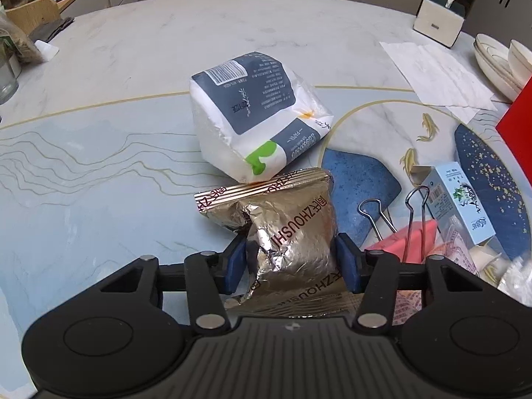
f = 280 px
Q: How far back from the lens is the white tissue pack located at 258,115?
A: roughly 18.3 cm
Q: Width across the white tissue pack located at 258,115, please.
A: roughly 8.0 cm
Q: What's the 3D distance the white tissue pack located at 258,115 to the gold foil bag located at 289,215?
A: roughly 7.9 cm
